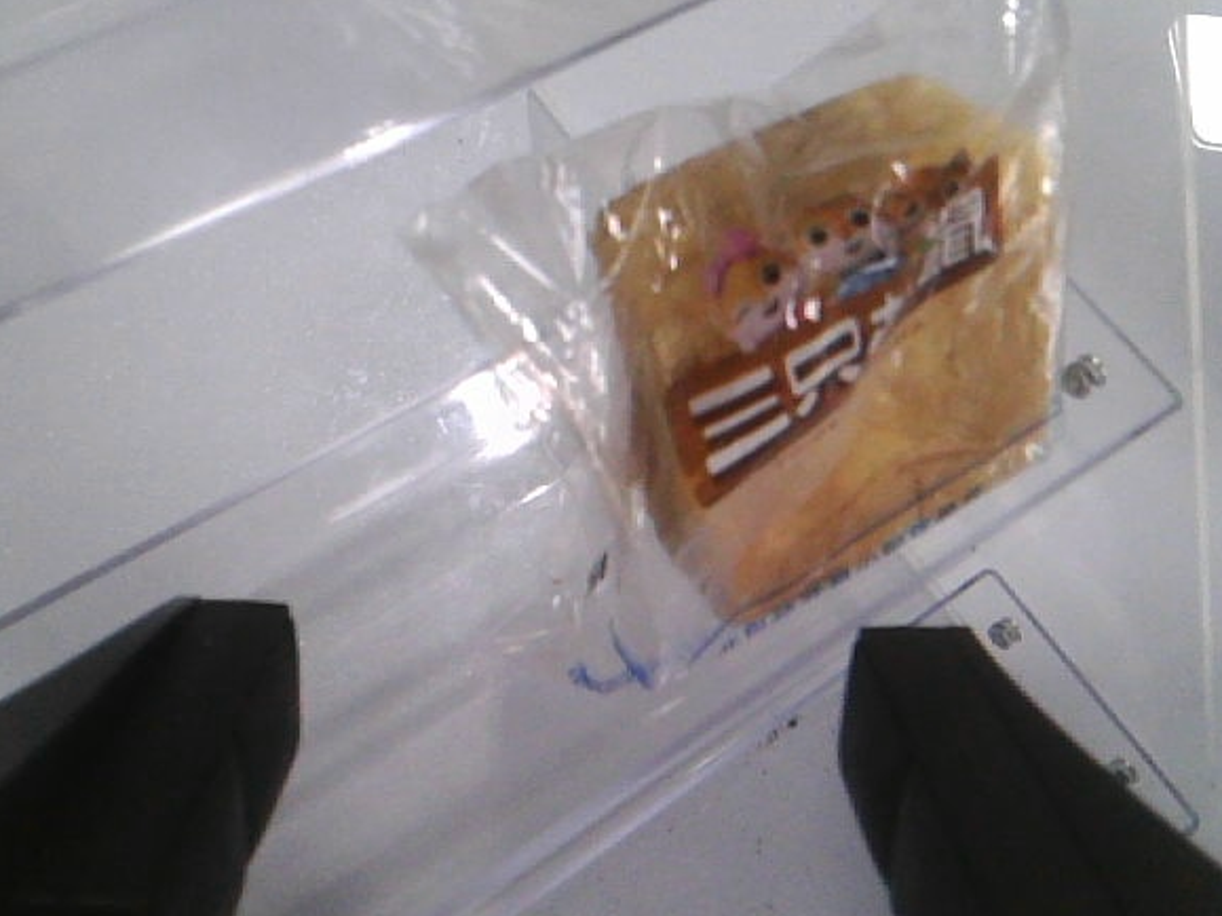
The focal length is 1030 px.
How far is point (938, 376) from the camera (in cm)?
17.2
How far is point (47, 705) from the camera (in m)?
0.085
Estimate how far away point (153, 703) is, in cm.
9.1
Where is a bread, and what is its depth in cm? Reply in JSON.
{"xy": [832, 383], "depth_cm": 15.1}
